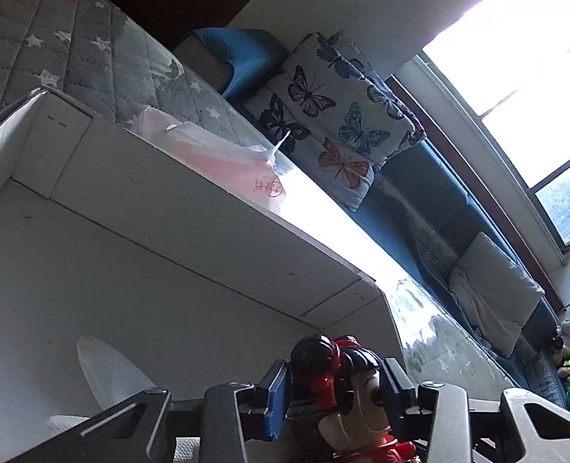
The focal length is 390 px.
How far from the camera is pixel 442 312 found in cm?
58.1

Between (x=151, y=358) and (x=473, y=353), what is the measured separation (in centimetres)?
55.8

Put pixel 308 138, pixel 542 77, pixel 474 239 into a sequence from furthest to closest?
pixel 542 77 → pixel 474 239 → pixel 308 138

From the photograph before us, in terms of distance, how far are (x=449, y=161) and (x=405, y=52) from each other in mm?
689

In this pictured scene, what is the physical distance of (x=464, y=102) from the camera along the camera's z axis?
232.8cm

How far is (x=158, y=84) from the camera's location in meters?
0.399

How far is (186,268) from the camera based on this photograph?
25.7 cm

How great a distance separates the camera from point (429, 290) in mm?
1586

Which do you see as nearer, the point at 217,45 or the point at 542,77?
the point at 217,45

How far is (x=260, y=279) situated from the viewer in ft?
0.896

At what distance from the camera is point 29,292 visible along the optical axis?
0.164m

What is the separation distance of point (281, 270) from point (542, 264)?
304.5 cm

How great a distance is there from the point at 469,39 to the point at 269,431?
9.018 ft

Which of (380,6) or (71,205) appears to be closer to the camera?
(71,205)

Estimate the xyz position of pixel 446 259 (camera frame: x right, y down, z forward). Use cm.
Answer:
(85.9, 13.8, 191.7)

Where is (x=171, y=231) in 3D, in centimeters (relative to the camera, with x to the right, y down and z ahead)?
(-7.1, -0.1, 23.5)

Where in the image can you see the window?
(554, 85)

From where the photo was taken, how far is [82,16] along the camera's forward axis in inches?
14.77
